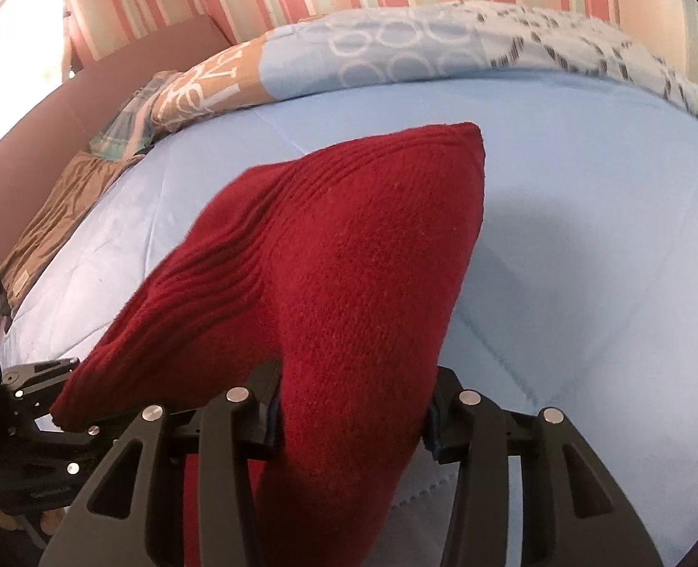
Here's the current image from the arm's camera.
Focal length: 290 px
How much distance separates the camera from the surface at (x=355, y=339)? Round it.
Close to 3 in.
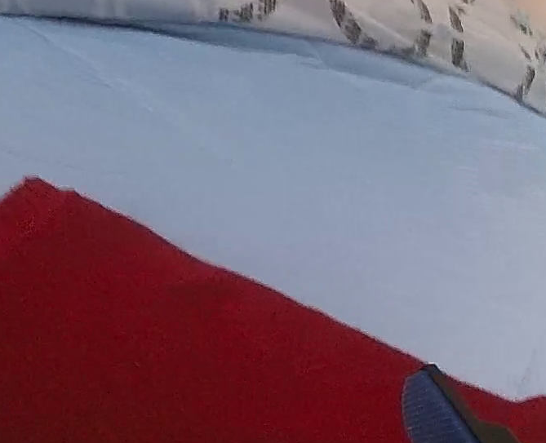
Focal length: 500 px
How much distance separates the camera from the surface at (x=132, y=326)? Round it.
Close to 9 in.
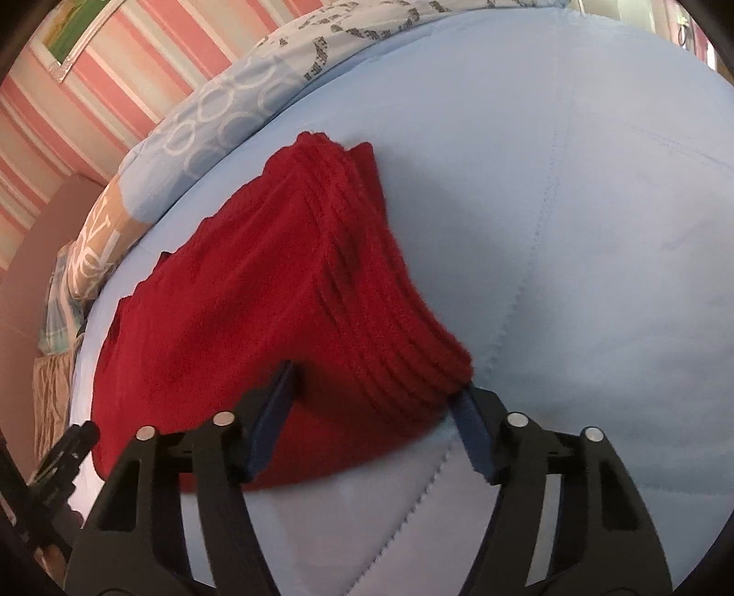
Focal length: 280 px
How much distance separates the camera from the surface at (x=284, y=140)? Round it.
Close to 13 in.
